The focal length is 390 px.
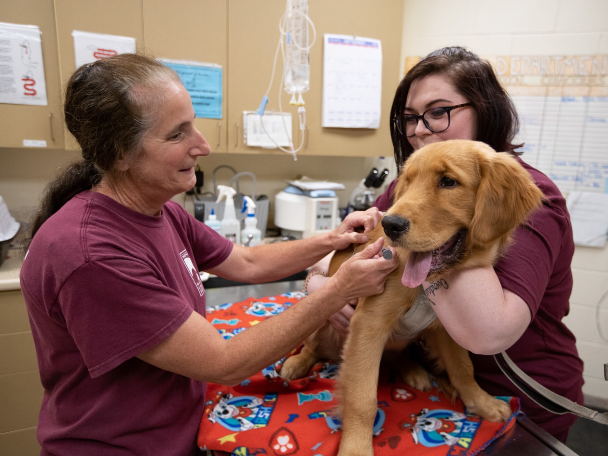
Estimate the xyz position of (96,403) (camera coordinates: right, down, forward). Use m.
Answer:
(-0.52, 0.44, 0.98)

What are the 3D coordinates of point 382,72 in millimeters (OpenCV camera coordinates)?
(572, -1130, 2850)

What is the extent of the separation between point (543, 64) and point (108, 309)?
3.11 metres

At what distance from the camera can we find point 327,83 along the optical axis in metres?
2.70

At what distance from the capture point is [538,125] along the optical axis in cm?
282

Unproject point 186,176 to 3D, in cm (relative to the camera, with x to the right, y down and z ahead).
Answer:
(-34, -15, 113)

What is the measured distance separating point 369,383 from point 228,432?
1.29 ft

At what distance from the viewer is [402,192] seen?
110cm

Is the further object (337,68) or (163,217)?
(337,68)

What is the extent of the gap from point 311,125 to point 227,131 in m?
0.59

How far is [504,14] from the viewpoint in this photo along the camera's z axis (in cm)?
279

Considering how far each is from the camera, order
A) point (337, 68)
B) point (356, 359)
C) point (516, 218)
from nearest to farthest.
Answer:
1. point (516, 218)
2. point (356, 359)
3. point (337, 68)

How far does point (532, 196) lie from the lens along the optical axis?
0.90m

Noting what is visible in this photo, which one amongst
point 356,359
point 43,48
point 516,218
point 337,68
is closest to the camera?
point 516,218

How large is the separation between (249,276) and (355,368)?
2.21 feet

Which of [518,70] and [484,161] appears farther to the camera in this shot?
[518,70]

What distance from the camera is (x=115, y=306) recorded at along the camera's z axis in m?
0.88

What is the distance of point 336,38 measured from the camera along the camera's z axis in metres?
2.65

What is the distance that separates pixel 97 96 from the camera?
39.5 inches

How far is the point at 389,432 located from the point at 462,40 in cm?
284

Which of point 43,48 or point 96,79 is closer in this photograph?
point 96,79

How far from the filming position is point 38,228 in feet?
3.73

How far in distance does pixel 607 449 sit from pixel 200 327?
300 cm
